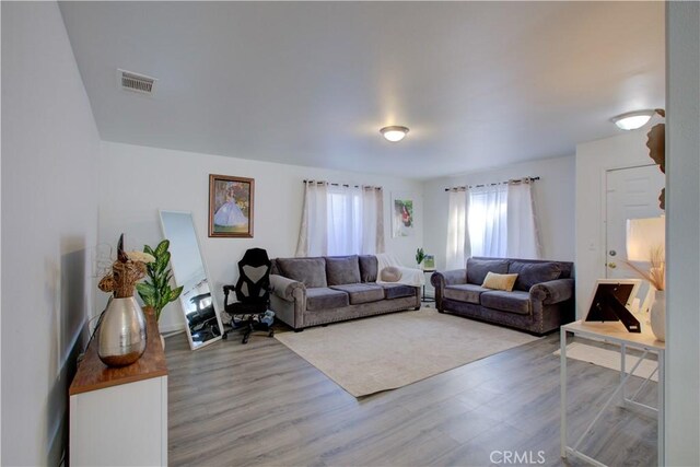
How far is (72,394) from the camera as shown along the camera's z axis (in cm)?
120

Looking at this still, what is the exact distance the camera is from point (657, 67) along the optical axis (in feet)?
7.00

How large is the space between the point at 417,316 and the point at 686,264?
14.1 ft

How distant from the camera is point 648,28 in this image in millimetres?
1733

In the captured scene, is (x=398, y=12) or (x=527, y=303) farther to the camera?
(x=527, y=303)

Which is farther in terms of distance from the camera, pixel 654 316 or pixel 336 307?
pixel 336 307

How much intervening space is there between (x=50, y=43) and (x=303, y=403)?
2.49 metres

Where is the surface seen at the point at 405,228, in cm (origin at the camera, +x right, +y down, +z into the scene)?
(111, -11, 654)

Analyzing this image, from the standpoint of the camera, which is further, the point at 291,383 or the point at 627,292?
the point at 291,383

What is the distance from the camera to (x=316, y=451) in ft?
6.12

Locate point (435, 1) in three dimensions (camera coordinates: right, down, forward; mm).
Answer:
(400, -1081, 1516)

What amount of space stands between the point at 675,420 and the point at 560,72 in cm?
218

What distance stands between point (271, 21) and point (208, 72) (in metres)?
0.76

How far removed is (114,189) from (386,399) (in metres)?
3.81

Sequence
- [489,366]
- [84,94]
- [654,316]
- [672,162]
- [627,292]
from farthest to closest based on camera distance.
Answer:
[489,366], [84,94], [627,292], [654,316], [672,162]

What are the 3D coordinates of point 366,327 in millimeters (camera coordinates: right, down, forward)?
(227, 1258, 4352)

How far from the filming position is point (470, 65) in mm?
2094

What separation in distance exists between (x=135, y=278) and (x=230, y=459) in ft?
3.70

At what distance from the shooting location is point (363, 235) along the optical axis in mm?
5855

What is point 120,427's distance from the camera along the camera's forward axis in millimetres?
1273

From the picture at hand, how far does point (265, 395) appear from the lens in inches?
98.4

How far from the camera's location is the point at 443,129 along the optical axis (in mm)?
3395

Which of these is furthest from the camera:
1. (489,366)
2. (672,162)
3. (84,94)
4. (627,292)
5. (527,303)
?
(527,303)
